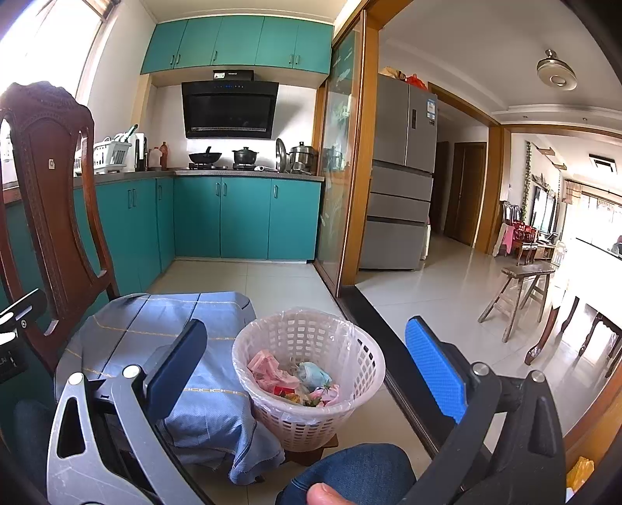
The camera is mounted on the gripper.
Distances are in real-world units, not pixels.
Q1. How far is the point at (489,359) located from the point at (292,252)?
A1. about 179cm

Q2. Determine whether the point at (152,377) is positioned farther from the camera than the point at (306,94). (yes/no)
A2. no

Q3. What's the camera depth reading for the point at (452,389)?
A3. about 7cm

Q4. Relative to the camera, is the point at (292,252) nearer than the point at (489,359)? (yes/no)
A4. no

